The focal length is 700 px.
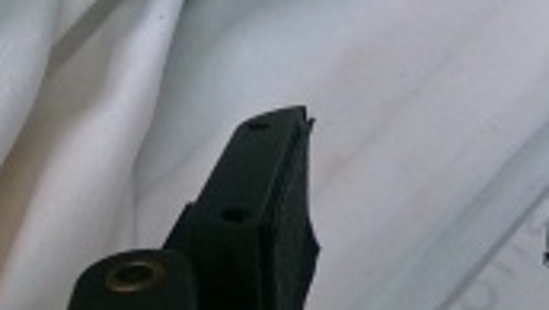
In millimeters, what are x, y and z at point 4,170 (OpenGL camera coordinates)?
(-71, -4, -199)

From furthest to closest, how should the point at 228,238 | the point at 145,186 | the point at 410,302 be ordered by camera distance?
the point at 145,186
the point at 410,302
the point at 228,238

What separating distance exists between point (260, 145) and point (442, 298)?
0.088 m

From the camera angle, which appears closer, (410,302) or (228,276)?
(228,276)

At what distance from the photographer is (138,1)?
0.211m

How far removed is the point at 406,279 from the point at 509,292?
36mm

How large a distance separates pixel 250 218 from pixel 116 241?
0.418 ft

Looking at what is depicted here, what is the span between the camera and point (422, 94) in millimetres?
202

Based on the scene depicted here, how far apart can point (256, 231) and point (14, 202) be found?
13.0cm

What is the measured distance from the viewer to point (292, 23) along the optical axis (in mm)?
221

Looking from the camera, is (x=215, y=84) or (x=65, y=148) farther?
(x=215, y=84)

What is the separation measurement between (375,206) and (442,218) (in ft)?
0.064

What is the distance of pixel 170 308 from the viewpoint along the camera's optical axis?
73 mm

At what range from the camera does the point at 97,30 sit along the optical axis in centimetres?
21.5

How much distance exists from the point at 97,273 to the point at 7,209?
12.4 cm

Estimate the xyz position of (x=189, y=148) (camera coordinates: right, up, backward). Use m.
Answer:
(-0.025, 0.002, -0.217)

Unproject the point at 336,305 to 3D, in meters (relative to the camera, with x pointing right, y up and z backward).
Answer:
(0.018, -0.041, -0.191)

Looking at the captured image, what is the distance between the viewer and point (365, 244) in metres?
0.194

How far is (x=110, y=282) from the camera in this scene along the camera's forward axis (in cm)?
7.8

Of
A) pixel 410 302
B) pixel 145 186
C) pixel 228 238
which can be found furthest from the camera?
pixel 145 186

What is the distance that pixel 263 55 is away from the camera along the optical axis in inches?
8.66

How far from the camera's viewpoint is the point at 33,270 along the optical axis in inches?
7.03
